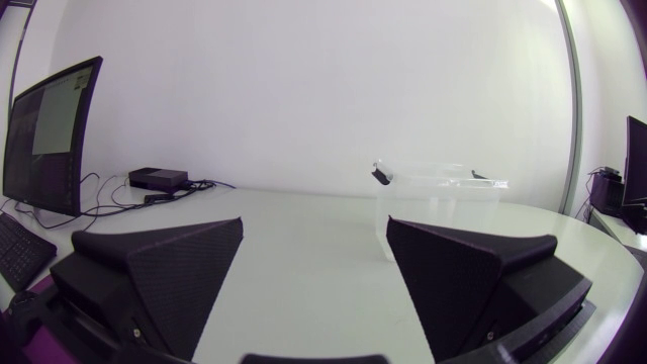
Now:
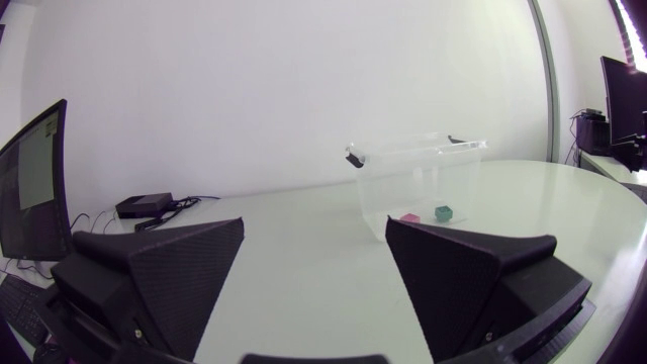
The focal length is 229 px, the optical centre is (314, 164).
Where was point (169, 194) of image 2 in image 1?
[185, 173]
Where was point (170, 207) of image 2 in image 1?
[184, 186]
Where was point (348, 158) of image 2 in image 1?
[374, 173]
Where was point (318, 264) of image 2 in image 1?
[326, 271]
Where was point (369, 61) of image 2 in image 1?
[408, 82]
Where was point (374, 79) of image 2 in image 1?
[409, 101]
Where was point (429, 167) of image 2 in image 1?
[450, 197]
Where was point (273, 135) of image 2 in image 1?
[301, 137]
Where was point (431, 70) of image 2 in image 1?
[465, 102]
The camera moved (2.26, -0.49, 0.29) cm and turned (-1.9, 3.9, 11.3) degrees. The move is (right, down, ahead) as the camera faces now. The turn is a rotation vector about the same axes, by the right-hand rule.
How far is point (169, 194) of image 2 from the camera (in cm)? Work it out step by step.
Same point in image 1: (185, 173)
Lens distortion: too large to triangulate
Estimated depth ~ 73.8 cm
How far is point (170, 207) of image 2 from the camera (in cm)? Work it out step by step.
Same point in image 1: (184, 186)
Lens distortion: too large to triangulate
Estimated depth ~ 70.6 cm
